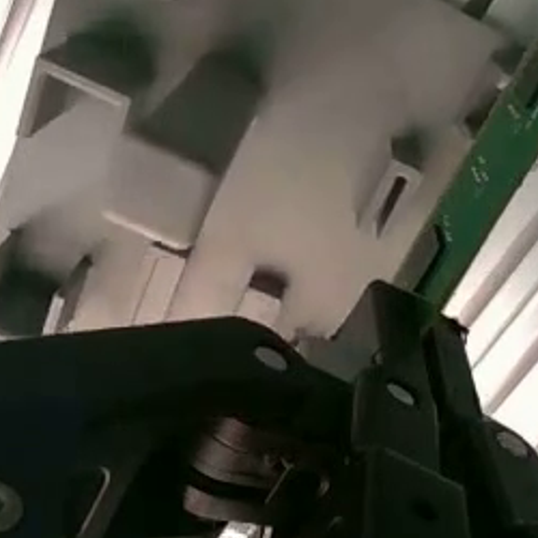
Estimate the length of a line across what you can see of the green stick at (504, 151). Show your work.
Real size ~ 1.2 cm
Endpoints: (478, 135), (530, 167)
Size in the image = sqrt((530 - 478)**2 + (167 - 135)**2) = 61 px
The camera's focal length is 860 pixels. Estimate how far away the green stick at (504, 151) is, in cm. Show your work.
Depth = focal length * real size / size in the image = 860 * 1.2 / 61 = 16.9 cm
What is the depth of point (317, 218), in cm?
38.7
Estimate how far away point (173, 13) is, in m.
0.344
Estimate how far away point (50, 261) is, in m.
0.400
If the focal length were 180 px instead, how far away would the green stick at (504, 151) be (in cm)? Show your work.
Depth = focal length * real size / size in the image = 180 * 1.2 / 61 = 3.5 cm
